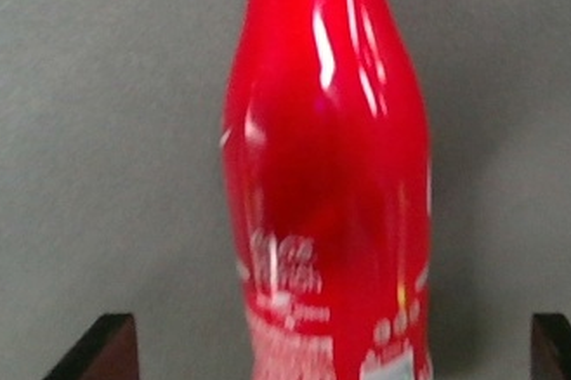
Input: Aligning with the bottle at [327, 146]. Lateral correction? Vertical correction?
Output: Right 0.1 centimetres; up 4.4 centimetres.
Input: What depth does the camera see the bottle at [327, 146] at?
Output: 14.0 centimetres.
